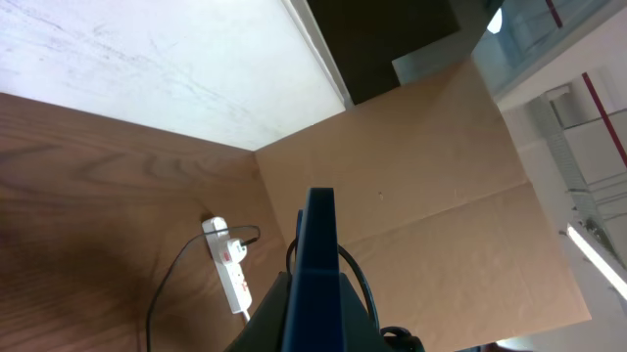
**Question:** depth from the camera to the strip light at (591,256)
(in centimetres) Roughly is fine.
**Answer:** 259 centimetres

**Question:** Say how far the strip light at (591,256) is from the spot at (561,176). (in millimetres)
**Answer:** 734 millimetres

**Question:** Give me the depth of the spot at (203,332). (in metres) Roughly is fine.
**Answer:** 0.57 metres

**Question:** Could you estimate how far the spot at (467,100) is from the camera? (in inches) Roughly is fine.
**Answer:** 36 inches

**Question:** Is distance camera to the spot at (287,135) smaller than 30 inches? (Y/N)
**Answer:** N

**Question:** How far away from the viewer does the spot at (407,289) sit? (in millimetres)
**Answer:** 956 millimetres

